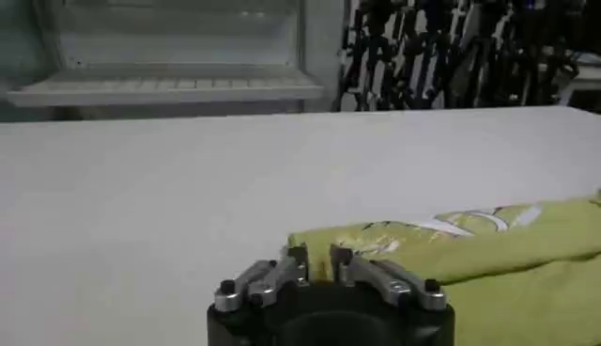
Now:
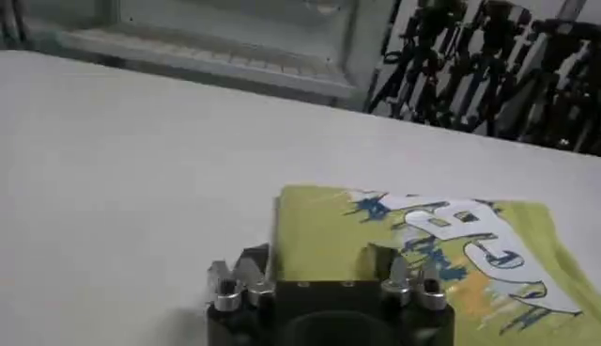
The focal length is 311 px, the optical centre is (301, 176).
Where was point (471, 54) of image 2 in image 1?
[419, 33]
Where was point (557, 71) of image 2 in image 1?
[493, 35]
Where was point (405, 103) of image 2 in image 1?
[369, 91]
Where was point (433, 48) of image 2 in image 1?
[383, 35]
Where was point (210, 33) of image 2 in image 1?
[164, 61]
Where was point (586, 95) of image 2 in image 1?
[521, 51]
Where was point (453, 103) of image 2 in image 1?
[411, 82]
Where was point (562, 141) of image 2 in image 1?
[511, 96]
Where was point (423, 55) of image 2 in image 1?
[376, 43]
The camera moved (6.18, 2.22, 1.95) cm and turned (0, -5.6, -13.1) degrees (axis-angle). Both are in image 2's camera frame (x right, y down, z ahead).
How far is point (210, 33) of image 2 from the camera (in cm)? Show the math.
Same point in image 1: (164, 61)
Lens distortion: small
Corrected for the turn = (164, 61) rotated by (0, 5.6, 13.1) degrees = (227, 41)
Shift in x = 227 - 210 = 17 px
Pixels from centre = 227 - 301 = -74 px
Depth = (focal length * move right - pixels from centre * move ahead) / shift = (311 * 6.18 - (-74) * 1.95) / 17 = (1921.98 - (-144.3)) / 17 = 2066.28 / 17 = 121.5 cm
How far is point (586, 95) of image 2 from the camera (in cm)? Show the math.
Same point in image 1: (521, 51)
Lens distortion: small
Corrected for the turn = (521, 51) rotated by (0, 5.6, 13.1) degrees = (595, 102)
Shift in x = 595 - 586 = 9 px, too small to triangulate
Estimated depth: about 123.8 cm
